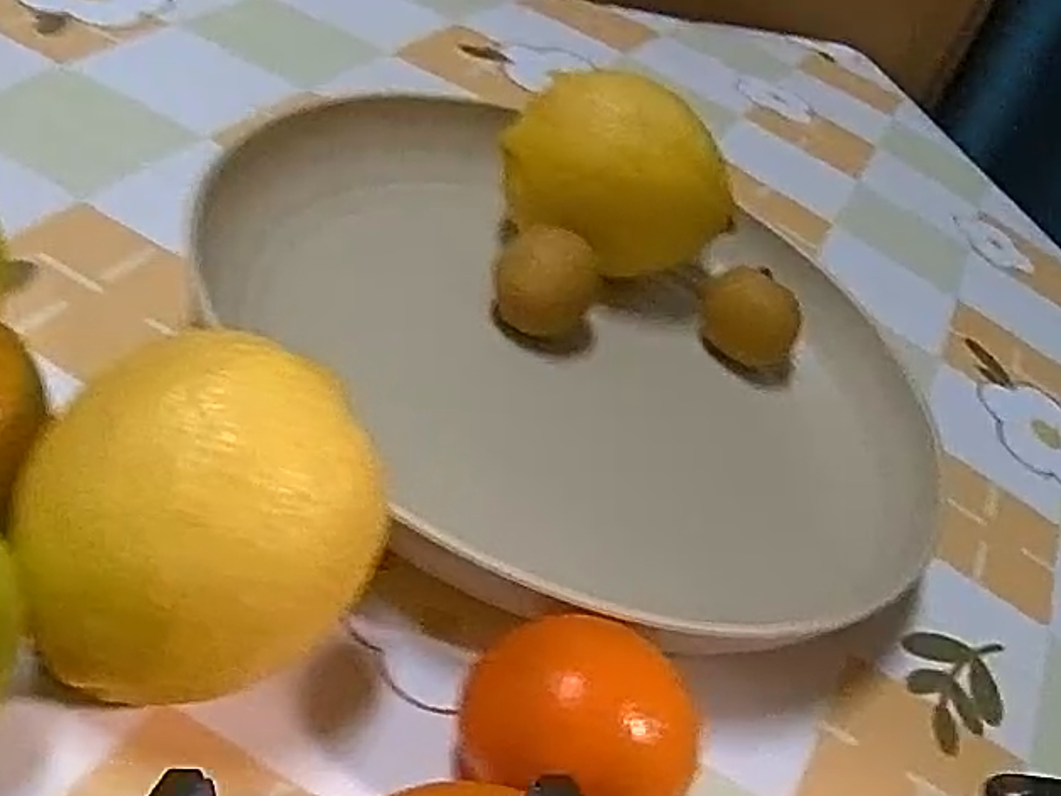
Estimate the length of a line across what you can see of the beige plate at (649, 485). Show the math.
Physical size: about 18.5 cm
Edge pixels: (194, 221), (931, 549)
Size in pixels = sqrt((931 - 194)^2 + (549 - 221)^2) = 807 px
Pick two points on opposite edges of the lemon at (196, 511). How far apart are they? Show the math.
Physical size: about 5.5 cm
Edge pixels: (154, 342), (241, 686)
Size in pixels = sqrt((241 - 154)^2 + (686 - 342)^2) = 355 px
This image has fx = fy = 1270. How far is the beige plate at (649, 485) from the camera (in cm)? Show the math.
Depth = focal length * physical size / size in pixels = 1270 * 18.5 / 807 = 29.1 cm
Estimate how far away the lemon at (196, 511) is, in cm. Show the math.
Depth = focal length * physical size / size in pixels = 1270 * 5.5 / 355 = 19.7 cm
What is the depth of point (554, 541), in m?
0.268
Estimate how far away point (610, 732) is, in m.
0.198
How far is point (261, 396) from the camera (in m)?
0.193
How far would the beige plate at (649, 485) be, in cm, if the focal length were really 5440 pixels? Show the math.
Depth = focal length * physical size / size in pixels = 5440 * 18.5 / 807 = 124.7 cm
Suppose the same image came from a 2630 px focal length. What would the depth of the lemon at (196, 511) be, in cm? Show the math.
Depth = focal length * physical size / size in pixels = 2630 * 5.5 / 355 = 40.7 cm
